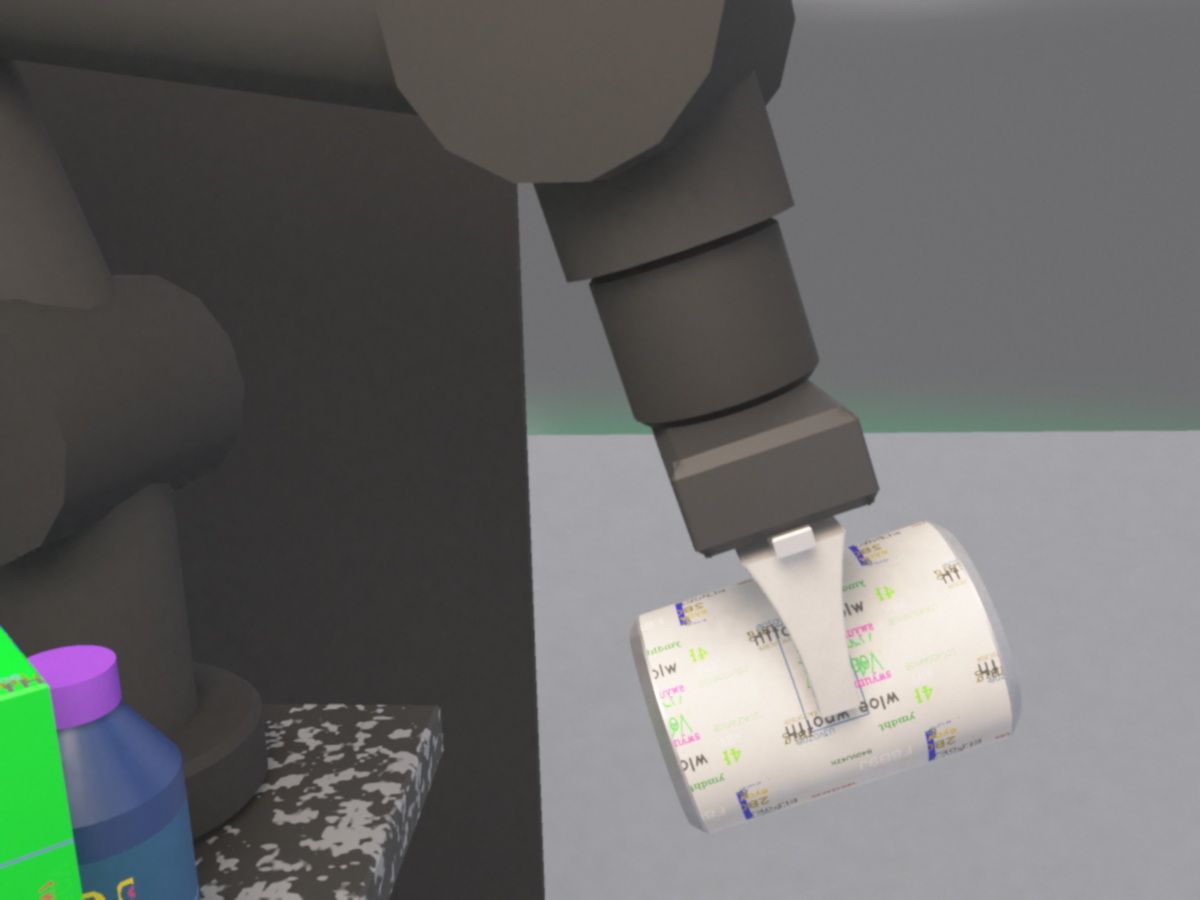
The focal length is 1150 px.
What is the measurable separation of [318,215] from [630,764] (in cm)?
174.1

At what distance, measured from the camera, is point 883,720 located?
34.7cm

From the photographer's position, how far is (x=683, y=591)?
321.2 centimetres

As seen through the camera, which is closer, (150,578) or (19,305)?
(19,305)

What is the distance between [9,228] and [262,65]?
0.133 metres

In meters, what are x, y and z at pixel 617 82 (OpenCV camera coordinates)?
(0.004, -0.093, 0.290)

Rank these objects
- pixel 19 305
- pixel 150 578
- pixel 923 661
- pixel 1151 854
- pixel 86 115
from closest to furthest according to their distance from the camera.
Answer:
1. pixel 923 661
2. pixel 19 305
3. pixel 150 578
4. pixel 86 115
5. pixel 1151 854

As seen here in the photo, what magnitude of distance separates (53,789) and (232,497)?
0.625 m

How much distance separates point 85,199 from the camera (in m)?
0.806

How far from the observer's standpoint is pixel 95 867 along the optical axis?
332 mm

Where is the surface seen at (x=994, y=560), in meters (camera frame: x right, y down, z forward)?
(1.164, 0.326, 3.393)

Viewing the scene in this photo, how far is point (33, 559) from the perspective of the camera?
43.1 cm

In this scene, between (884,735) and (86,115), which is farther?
(86,115)

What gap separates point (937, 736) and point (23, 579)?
33.4 centimetres

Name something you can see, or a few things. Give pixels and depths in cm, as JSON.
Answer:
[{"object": "can", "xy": [764, 703], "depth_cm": 34.7}]

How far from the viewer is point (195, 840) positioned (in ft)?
1.513

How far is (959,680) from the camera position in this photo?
0.345 metres

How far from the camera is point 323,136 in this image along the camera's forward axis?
786 millimetres
